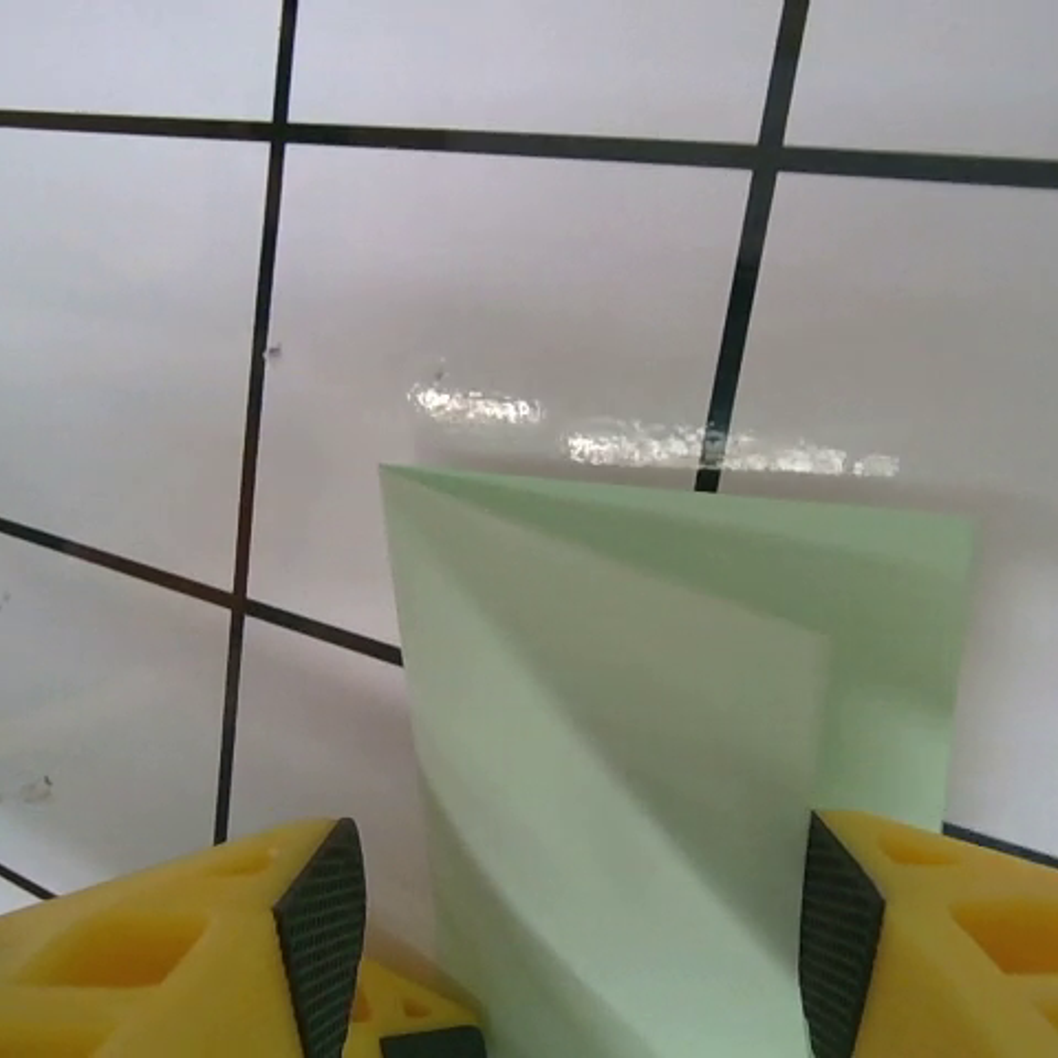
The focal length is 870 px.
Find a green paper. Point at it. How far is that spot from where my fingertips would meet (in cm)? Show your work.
Where the fingertips would meet: pixel (574, 859), depth ≈ 9.3 cm
Green paper: pixel (651, 673), depth ≈ 15.6 cm
Forward = object depth - fingertip depth = 15.6 - 9.3 = 6.3 cm
Right of the fingertips ≈ 1.5 cm
Down from the fingertips ≈ -1.0 cm
Distance = √(forward² + right² + down²) = √(6.3² + 1.5² + (-1.0)²) = 6.6 cm
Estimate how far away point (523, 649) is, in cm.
16.7
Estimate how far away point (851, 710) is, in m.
0.142
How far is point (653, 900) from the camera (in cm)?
16.2
